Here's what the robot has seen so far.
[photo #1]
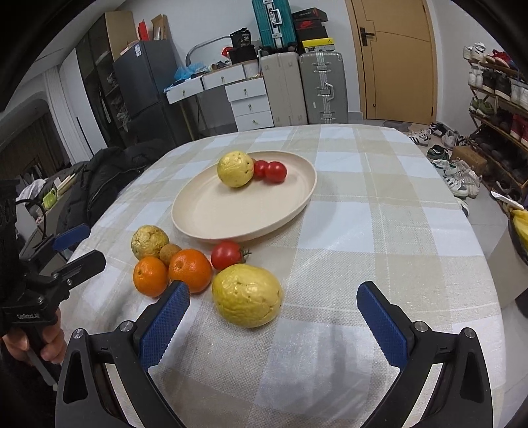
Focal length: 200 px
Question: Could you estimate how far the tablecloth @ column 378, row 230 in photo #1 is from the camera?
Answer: 208 millimetres

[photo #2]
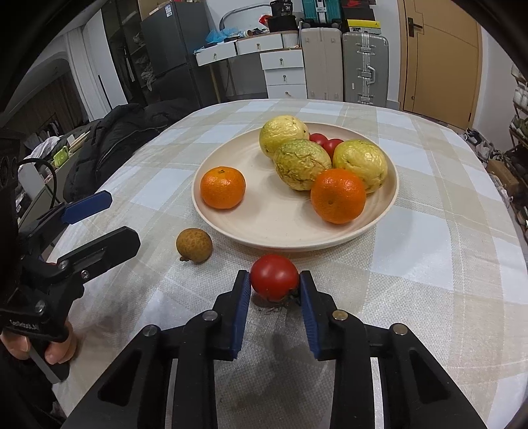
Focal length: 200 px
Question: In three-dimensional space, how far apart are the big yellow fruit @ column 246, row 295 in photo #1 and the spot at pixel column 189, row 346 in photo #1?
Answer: 86 millimetres

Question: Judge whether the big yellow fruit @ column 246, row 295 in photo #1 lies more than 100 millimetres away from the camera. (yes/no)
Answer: yes

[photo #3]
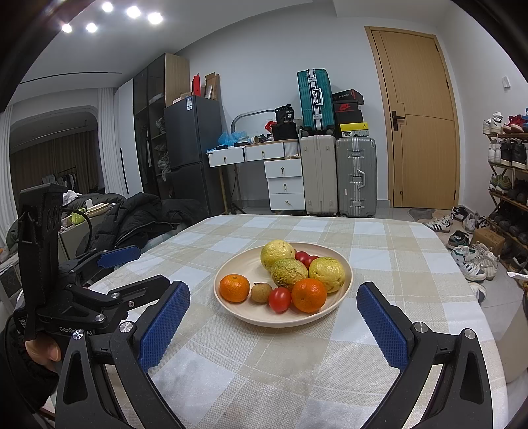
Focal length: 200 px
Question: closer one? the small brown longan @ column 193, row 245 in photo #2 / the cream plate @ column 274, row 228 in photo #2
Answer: the small brown longan

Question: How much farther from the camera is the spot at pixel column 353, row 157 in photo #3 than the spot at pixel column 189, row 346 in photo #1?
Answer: 1701 millimetres

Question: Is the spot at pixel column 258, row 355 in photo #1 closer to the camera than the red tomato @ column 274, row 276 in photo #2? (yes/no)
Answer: no

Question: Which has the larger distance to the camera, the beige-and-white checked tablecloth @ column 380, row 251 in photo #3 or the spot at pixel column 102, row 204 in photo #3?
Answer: the spot at pixel column 102, row 204 in photo #3

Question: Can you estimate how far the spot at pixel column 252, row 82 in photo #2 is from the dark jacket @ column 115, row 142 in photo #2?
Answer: 2372 millimetres

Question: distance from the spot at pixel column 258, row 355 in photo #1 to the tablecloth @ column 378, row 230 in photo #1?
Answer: 180 millimetres

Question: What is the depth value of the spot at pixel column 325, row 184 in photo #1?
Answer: 288 millimetres

